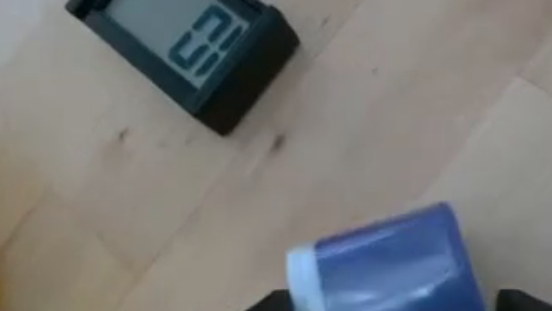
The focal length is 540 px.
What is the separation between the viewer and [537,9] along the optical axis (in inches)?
5.02

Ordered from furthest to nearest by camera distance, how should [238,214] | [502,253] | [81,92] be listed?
[81,92]
[238,214]
[502,253]

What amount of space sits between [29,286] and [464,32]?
0.450 feet

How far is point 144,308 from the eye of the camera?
143mm

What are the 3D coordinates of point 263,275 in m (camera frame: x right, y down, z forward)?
(-0.003, 0.030, 0.133)

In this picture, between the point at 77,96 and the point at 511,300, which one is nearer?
the point at 511,300

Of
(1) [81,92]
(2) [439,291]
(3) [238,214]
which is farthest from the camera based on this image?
(1) [81,92]

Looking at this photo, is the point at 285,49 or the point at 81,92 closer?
the point at 285,49

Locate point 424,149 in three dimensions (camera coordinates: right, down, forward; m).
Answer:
(0.035, -0.001, 0.127)

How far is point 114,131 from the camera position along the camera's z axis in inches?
6.51

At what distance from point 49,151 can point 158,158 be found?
0.039 metres

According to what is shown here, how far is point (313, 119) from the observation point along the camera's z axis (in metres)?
0.141

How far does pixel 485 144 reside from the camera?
4.80 inches

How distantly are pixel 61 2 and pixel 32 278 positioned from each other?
9.0 cm

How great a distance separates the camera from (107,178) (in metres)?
0.161

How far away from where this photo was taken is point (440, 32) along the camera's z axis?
5.34 inches

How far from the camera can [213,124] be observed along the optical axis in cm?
14.5

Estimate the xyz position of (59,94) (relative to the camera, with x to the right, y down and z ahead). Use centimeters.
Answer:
(-6.6, -1.8, 17.8)

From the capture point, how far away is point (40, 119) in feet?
0.583

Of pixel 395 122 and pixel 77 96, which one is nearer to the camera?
pixel 395 122

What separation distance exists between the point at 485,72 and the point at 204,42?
7.1 cm

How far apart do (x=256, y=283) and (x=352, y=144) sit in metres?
0.042
